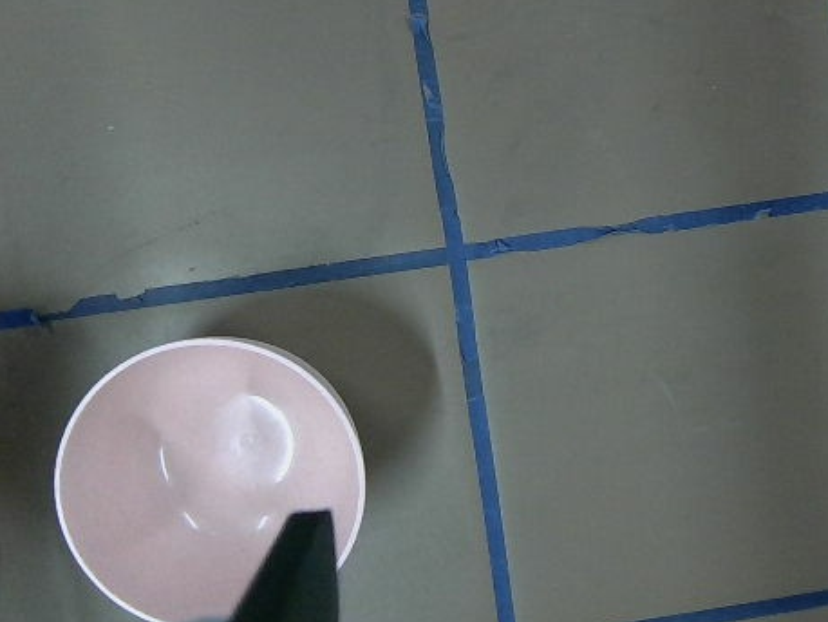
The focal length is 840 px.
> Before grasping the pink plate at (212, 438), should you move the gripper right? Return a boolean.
False
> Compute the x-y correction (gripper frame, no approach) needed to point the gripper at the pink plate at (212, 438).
The gripper should go 0.188 meters left and 0.092 meters down.
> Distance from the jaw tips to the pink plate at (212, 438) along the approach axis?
The pink plate at (212, 438): 0.304 meters.
